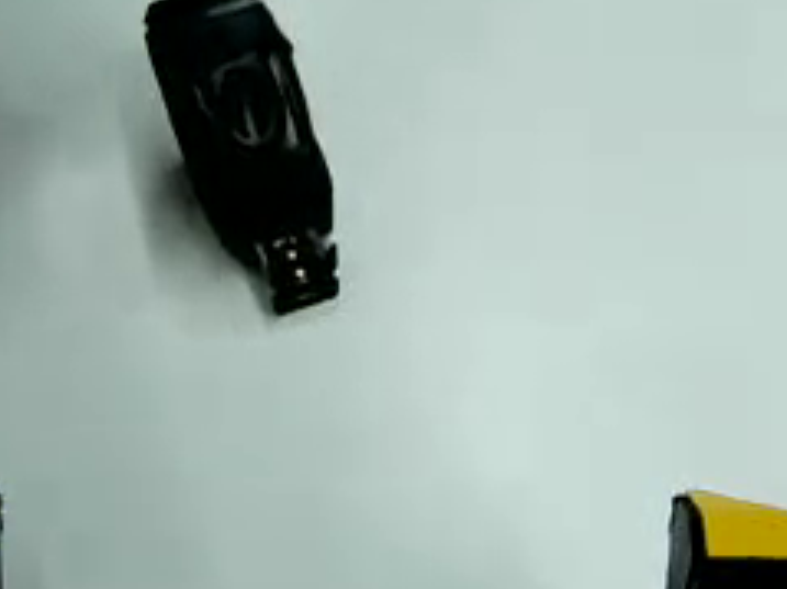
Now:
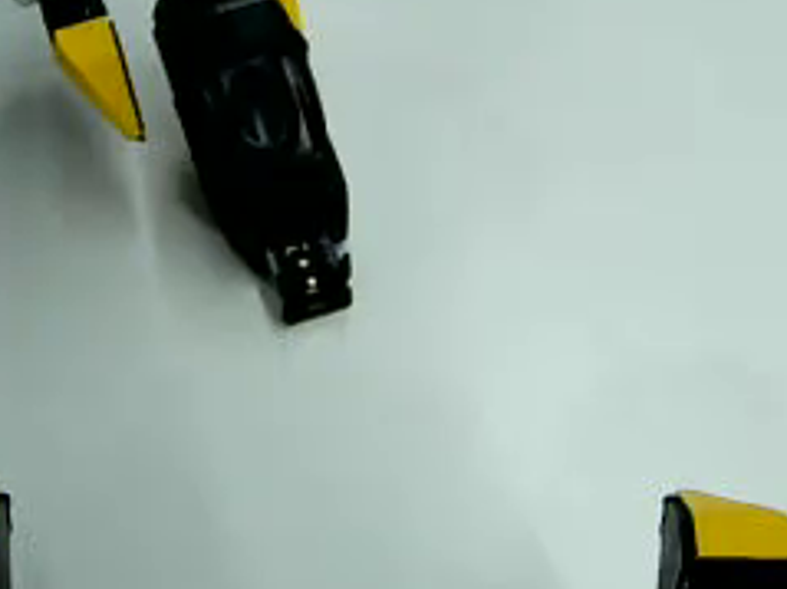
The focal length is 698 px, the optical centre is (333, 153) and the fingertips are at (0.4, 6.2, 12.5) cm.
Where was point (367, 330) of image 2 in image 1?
[353, 323]
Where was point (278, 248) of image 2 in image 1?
[267, 241]
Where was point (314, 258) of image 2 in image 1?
[302, 250]
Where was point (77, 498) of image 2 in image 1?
[68, 496]
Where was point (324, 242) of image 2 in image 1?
[311, 234]
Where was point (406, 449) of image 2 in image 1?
[393, 436]
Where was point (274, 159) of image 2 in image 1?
[263, 155]
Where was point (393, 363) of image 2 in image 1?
[378, 356]
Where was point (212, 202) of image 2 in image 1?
[202, 197]
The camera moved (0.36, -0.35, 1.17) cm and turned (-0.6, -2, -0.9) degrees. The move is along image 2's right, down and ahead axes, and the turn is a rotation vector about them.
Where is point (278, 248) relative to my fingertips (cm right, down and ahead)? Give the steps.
Same point in image 1: (267, 241)
Lens distortion: small
With the camera's turn undone = (267, 241) rotated by (0.6, 2, 0.9) degrees = (290, 233)
Parallax in y = 233 − 248 = -15 px
Pixels from centre = 233 − 153 = 80 px
Depth = (focal length × move down − pixels from centre × move ahead) ÷ parallax = (698 × (-0.35) − 80 × 1.17) ÷ (-15) = (-244.3 − 93.6) ÷ (-15) = -337.9 ÷ (-15) = 22.5 cm
Right of the camera = (x − centre x) × depth ÷ focal length = (278 − 333) × 22.5 ÷ 698 = -1.8 cm
Down from the camera = (y − centre y) × depth ÷ focal length = (248 − 153) × 22.5 ÷ 698 = 3.1 cm
From the fingertips = (right, down, depth) − fingertips = (-1.8, 3.1, 22.5) − (0.4, 6.2, 12.5) = (-2.2, -3.1, 10.0) cm
Between the fingers? no
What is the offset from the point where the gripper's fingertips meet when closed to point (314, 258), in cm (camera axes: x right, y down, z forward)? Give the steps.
Same point in image 1: (302, 250)
Lens distortion: too large to triangulate
Estimated depth ≈ 22.2 cm
Right of the camera = (x − centre x) × depth ÷ focal length = (314 − 333) × 22.2 ÷ 698 = -0.6 cm
Down from the camera = (y − centre y) × depth ÷ focal length = (258 − 153) × 22.2 ÷ 698 = 3.3 cm
From the fingertips = (right, down, depth) − fingertips = (-0.6, 3.3, 22.2) − (0.4, 6.2, 12.5) = (-1.0, -2.9, 9.7) cm
Between the fingers? no
